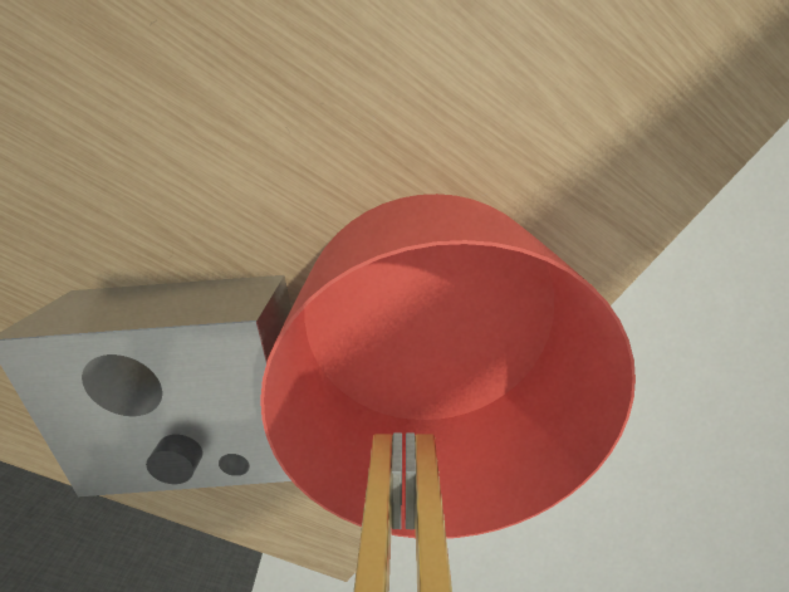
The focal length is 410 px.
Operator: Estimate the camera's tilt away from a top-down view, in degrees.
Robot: 25
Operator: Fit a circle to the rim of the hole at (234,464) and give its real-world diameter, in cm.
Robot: 2
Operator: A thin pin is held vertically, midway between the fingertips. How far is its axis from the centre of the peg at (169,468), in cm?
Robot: 15
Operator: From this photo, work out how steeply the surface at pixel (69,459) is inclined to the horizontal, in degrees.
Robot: 0
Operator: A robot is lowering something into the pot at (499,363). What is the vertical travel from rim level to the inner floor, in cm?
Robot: 9
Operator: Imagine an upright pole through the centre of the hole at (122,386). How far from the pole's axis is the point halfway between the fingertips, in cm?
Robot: 14
